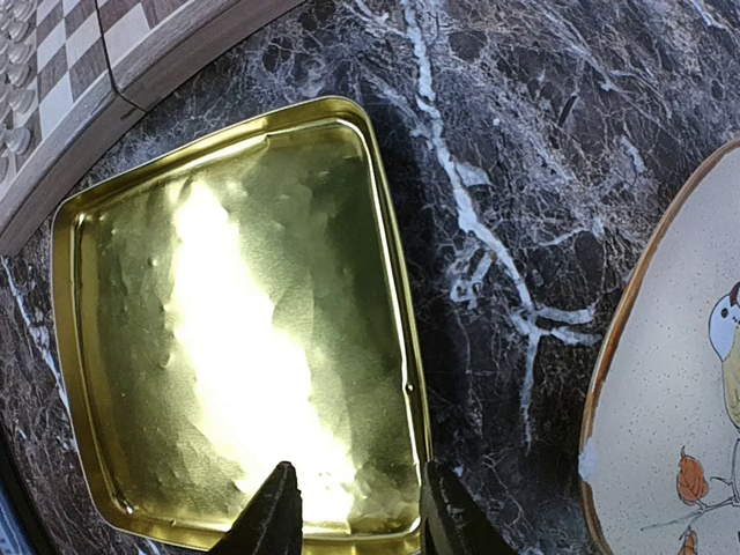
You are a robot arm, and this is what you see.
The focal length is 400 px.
Prompt: Is the camera closer to point (135,126) than to point (301,479)? True or false?
Response: False.

Prompt: From this vantage point, how far off is point (390,291)? (Unit: inches) A rough figure will do. Answer in a sentence.
Response: The camera is 5 inches from point (390,291).

Prompt: From this vantage point, how far off is point (513,539)? (Unit: inches) A rough figure will do. Tell me briefly.
Response: Estimated at 5 inches.

Prompt: dist point (232,310) to point (135,126)? (Unit: inches) A rough figure will do. Tell me briefly.
Response: Around 5 inches.

Prompt: What is the depth value of point (427,323)? (Unit: inches) A rough figure will do. Tell me briefly.
Response: Estimated at 5 inches.

Prompt: Can you tell how far point (232,310) is from the camera? (Unit: inches) A rough figure will do. Tell me briefly.
Response: About 6 inches.

Prompt: What's the length of the vector from point (427,323) to point (301,479)? (Unit: inches) A rough figure will do. Tell me briefly.
Response: About 3 inches apart.

